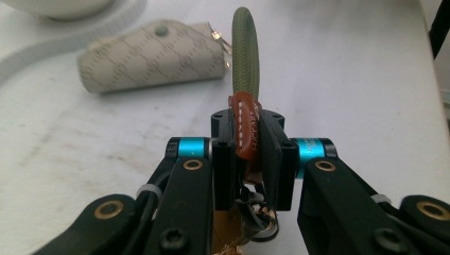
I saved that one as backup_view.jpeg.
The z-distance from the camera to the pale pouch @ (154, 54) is 17 centimetres.
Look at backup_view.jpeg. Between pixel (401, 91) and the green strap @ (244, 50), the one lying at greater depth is pixel (401, 91).
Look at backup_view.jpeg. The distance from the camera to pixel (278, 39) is 22 centimetres.
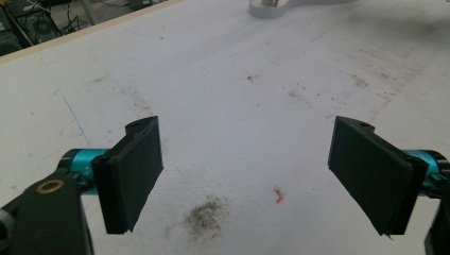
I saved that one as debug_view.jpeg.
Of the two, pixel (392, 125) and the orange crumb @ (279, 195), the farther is pixel (392, 125).
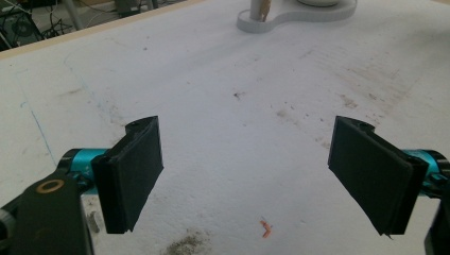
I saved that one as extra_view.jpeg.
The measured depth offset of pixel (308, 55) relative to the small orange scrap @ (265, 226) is 15 centimetres.
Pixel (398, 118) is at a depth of 22 centimetres.
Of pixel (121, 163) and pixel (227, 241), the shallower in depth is pixel (121, 163).
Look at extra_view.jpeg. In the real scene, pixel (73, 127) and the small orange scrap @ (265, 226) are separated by 19 centimetres, point to point.
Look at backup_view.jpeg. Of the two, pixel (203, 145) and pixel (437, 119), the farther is pixel (437, 119).
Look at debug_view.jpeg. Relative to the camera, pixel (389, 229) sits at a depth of 7 centimetres.
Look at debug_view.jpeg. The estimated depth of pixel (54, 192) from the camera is 6 centimetres.
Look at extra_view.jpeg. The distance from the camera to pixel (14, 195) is 17 centimetres.
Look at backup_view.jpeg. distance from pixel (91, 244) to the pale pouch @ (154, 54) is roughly 15 centimetres
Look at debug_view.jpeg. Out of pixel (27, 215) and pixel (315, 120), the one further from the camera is pixel (315, 120).
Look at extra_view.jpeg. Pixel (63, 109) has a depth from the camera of 23 centimetres.
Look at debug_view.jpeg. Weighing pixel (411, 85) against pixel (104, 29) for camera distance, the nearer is pixel (411, 85).
